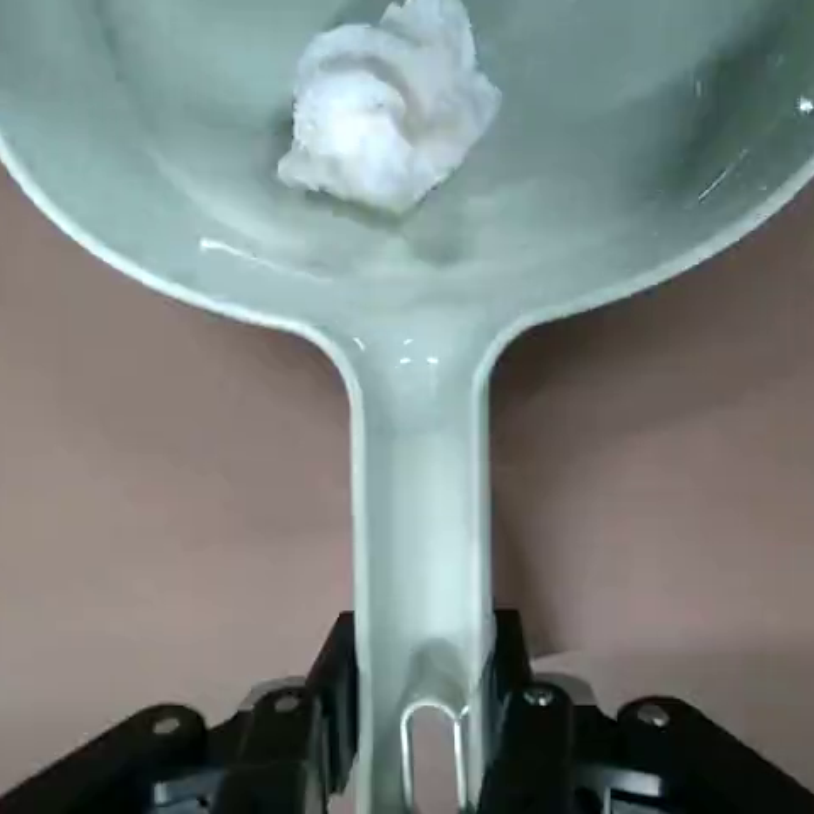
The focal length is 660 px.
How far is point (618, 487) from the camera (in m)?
0.205
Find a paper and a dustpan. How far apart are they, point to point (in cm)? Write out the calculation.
Paper: pixel (389, 107), depth ≈ 18.8 cm
Dustpan: pixel (419, 407), depth ≈ 15.0 cm
Gap in the image plane ≈ 8.7 cm
Depth gap = 18.8 - 15.0 = 3.8 cm
Distance = sqrt(gap in the image plane^2 + depth gap^2) = sqrt(8.7^2 + 3.8^2) = 9.5 cm
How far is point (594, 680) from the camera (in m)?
0.216
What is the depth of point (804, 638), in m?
0.210
